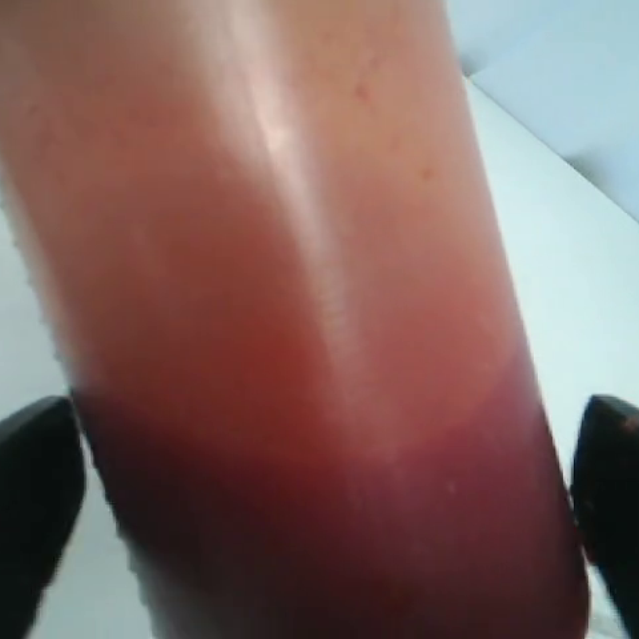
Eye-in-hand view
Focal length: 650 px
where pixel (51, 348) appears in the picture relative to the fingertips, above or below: above
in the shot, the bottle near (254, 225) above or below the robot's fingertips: above
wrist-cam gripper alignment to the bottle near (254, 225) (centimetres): 0.9 left; 5.5 up
